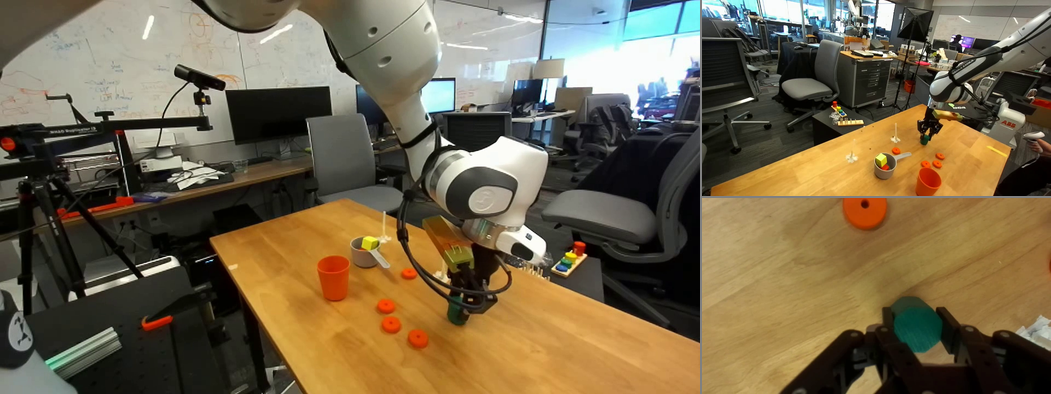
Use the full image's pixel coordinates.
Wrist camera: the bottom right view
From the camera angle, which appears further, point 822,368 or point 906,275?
point 906,275

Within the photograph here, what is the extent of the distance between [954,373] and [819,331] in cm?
12.9

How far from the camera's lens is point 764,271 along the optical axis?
171 mm

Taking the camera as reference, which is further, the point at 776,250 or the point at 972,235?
the point at 972,235

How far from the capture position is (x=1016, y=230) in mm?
195

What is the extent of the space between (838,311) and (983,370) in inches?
5.13

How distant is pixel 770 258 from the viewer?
0.170 metres

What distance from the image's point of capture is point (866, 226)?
16.8cm

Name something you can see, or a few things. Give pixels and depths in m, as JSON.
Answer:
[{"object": "green many-sided block", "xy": [919, 329], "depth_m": 0.150}]

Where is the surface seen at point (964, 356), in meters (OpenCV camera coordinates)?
(0.045, 0.030, 0.103)

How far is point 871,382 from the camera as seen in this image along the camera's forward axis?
0.200 metres

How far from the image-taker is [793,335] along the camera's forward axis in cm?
18.2

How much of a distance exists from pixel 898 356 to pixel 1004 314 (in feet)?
0.550

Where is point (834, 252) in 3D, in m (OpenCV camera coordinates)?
(-0.038, -0.039, 0.176)

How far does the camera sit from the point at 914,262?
18.7 cm

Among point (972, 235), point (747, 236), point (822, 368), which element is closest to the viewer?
point (822, 368)

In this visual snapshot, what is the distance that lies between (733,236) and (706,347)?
0.099 metres

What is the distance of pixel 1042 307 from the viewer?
212mm
